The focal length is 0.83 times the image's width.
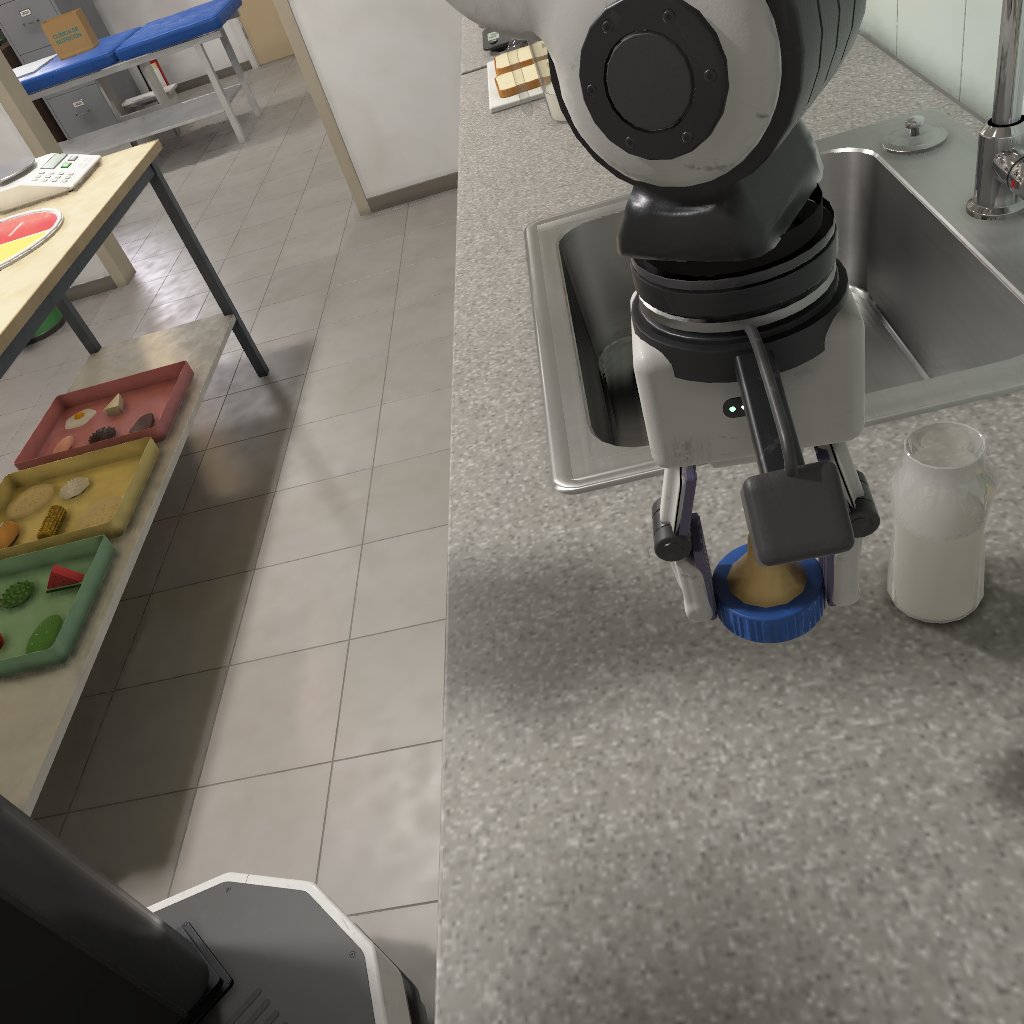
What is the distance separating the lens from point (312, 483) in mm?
2435

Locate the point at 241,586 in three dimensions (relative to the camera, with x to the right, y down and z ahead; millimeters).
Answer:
(-688, 189, 2185)

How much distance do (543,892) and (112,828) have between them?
157.7 centimetres

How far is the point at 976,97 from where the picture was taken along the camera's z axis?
0.975 metres

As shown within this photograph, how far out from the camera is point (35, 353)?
374.1 cm

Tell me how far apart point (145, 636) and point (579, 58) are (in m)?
2.181

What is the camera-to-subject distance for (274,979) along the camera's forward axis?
45.30 inches

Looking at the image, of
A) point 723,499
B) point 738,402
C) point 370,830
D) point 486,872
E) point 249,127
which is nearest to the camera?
point 738,402

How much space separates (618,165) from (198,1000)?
1.248 meters

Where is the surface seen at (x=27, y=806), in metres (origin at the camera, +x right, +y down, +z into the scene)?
(-0.851, 0.517, 1.509)

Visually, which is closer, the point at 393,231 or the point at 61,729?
the point at 61,729

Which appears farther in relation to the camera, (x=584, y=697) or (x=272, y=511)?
(x=272, y=511)

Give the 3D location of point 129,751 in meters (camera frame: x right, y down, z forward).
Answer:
(-0.835, 0.523, 1.876)

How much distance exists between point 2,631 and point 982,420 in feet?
6.437

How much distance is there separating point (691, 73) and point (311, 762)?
169.0cm

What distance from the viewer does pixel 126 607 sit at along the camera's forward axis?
7.388 ft

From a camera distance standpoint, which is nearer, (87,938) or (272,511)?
(87,938)

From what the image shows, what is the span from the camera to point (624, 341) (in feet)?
3.774

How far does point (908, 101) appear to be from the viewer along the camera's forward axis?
1.055 meters

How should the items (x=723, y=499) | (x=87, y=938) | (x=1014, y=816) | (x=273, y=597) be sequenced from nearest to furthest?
(x=1014, y=816)
(x=723, y=499)
(x=87, y=938)
(x=273, y=597)

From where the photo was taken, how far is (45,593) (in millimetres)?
1952

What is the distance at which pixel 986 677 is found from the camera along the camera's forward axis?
18.99 inches

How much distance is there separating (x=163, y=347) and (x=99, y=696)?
1238 millimetres
